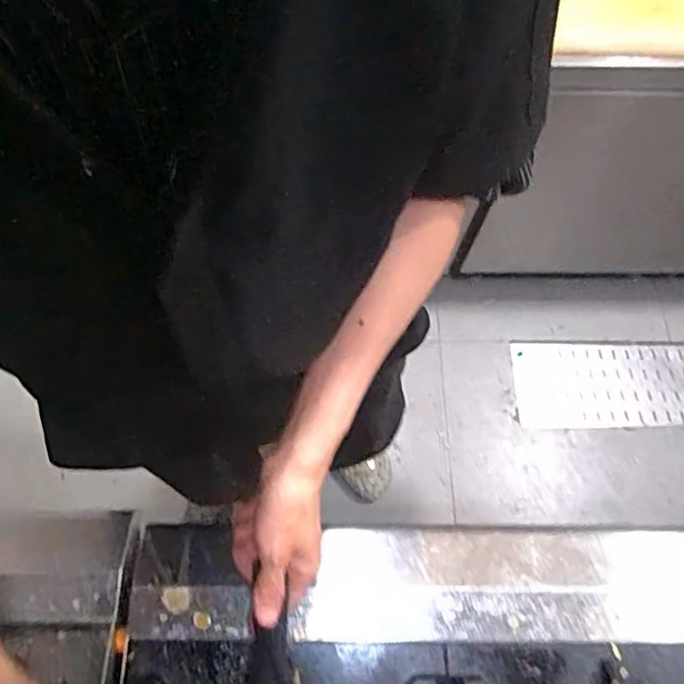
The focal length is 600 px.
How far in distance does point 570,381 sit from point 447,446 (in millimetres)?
407

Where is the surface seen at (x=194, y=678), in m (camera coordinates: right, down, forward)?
(-0.138, 0.310, 0.587)

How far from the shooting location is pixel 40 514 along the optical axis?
0.63m

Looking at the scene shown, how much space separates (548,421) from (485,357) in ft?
0.76

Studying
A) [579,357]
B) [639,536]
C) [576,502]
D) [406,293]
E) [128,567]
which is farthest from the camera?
[579,357]

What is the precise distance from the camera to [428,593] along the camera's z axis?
2.056 ft

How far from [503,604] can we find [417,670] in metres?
0.10

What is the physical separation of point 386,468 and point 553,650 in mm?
901

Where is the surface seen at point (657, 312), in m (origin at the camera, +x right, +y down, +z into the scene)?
(0.927, -0.096, 1.788)

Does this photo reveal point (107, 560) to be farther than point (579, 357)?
No

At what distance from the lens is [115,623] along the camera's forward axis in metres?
0.60

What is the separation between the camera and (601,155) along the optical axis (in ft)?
6.17

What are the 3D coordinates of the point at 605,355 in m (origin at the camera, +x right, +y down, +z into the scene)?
(0.745, 0.029, 1.727)

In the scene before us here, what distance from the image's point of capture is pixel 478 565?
2.100 ft

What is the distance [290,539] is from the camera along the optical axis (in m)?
0.48

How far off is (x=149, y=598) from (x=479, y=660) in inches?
12.72

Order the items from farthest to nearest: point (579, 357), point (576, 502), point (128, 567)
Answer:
point (579, 357) > point (576, 502) > point (128, 567)

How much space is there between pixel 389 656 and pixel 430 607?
2.32 inches

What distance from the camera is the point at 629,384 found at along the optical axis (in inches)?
67.17

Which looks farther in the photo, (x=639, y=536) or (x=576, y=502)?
(x=576, y=502)

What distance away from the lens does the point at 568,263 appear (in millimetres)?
2003

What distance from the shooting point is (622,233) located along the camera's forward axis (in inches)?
74.64

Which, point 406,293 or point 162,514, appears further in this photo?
point 162,514
